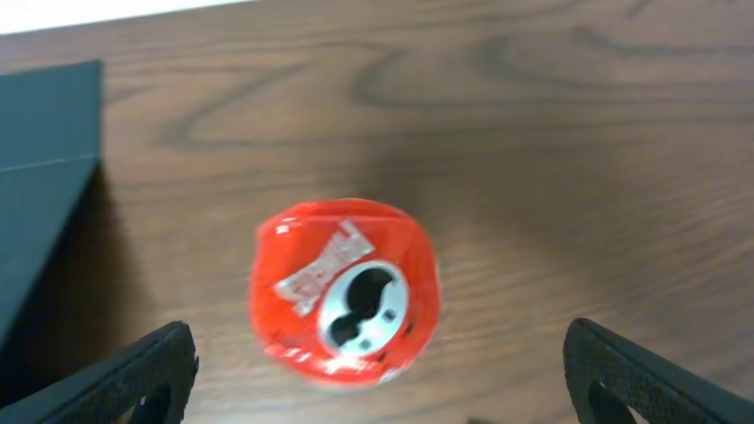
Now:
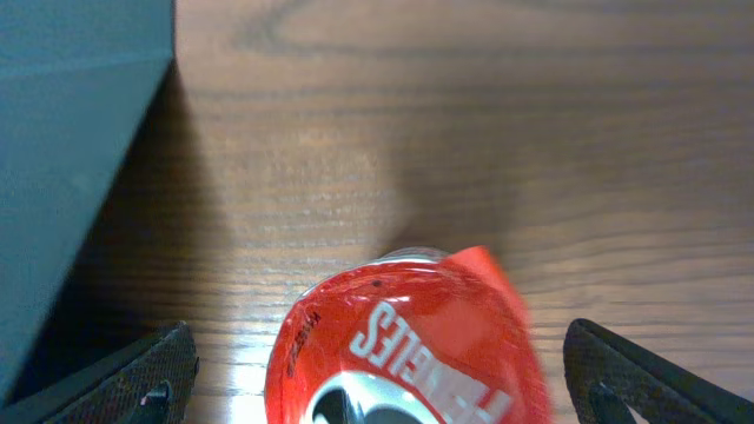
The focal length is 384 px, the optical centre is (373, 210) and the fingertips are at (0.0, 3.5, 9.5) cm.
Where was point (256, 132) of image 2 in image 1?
[174, 213]
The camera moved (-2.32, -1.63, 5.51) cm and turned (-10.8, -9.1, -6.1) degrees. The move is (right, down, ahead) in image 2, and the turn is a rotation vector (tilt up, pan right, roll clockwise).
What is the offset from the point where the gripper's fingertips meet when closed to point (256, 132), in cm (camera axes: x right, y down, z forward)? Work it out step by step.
Same point in image 1: (174, 213)
Lens distortion: small
Corrected for the turn = (174, 213) rotated by (10.8, 9.1, 6.1) degrees = (247, 125)
Shift in x = 247 − 256 = -9 px, too small to triangulate
Depth by eye ≈ 20.6 cm
Right of the camera = (x − centre x) × depth ÷ focal length = (256 − 373) × 20.6 ÷ 384 = -6.3 cm
Down from the camera = (y − centre y) × depth ÷ focal length = (132 − 210) × 20.6 ÷ 384 = -4.2 cm
Offset = (right, down, depth) − fingertips = (-6.3, -4.2, 20.6) − (0.0, 3.5, 9.5) = (-6.3, -7.7, 11.1) cm
Between the fingers? no
